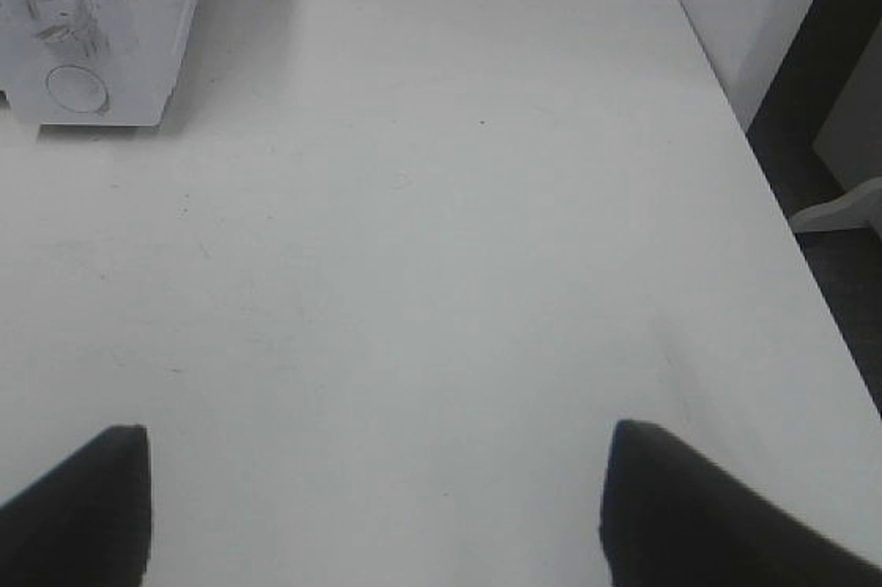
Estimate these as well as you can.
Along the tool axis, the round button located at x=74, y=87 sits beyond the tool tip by 40.4 centimeters.
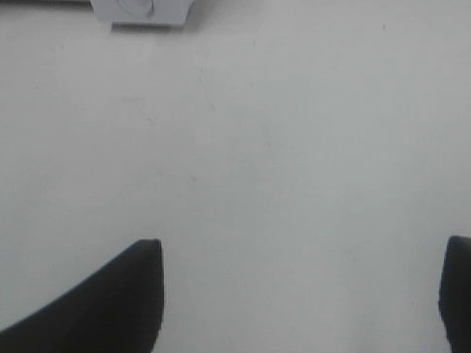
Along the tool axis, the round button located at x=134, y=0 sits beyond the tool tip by 41.4 centimeters.
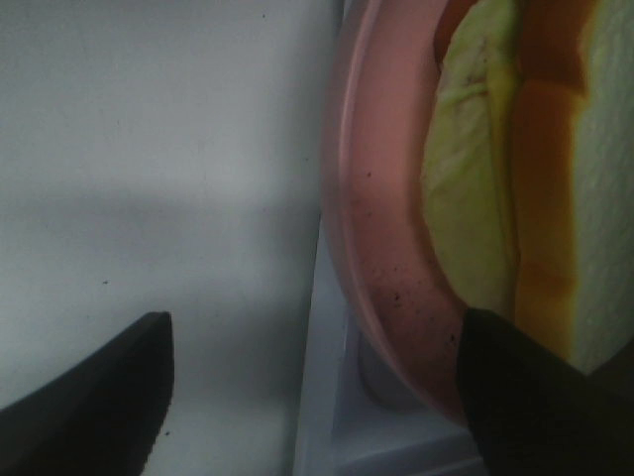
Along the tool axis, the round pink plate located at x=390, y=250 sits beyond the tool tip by 5.5 centimeters.
